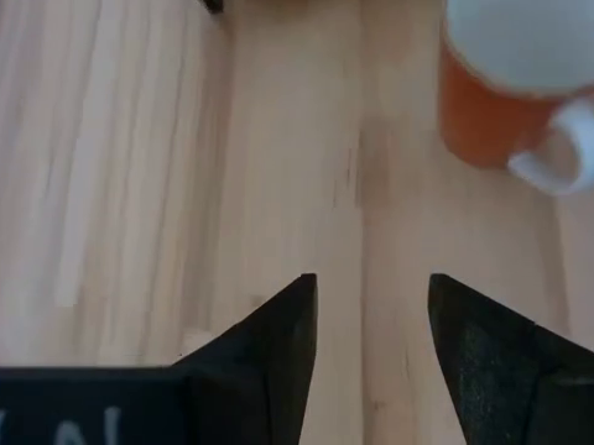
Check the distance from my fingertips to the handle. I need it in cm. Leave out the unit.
15.5
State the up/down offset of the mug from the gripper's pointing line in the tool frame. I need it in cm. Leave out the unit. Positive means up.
+6.8
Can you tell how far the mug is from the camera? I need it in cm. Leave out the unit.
18.5
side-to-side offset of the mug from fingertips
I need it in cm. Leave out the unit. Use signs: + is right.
+7.7
